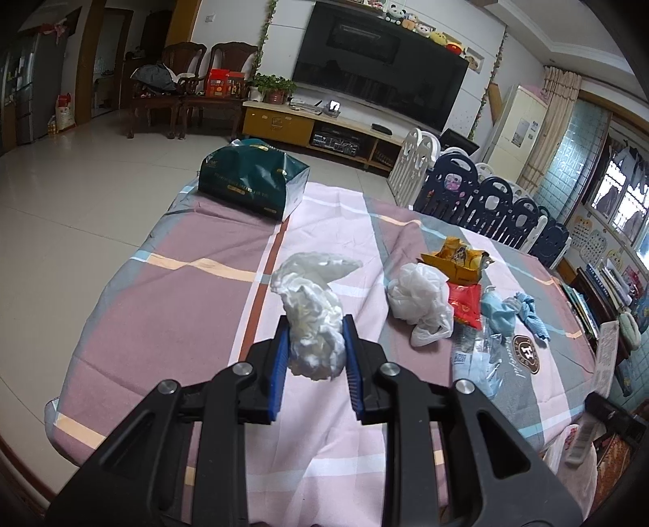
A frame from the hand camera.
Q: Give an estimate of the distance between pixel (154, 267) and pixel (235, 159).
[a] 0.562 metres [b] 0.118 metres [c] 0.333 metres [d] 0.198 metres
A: d
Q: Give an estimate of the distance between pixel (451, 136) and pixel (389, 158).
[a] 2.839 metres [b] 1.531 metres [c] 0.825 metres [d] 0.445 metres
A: c
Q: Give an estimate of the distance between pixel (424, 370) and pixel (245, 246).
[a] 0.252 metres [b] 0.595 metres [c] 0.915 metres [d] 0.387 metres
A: a
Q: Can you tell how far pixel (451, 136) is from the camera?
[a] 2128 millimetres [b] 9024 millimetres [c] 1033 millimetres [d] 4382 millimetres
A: a
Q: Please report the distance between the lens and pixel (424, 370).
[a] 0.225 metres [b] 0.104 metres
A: a
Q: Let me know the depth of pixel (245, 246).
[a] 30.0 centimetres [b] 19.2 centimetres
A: a
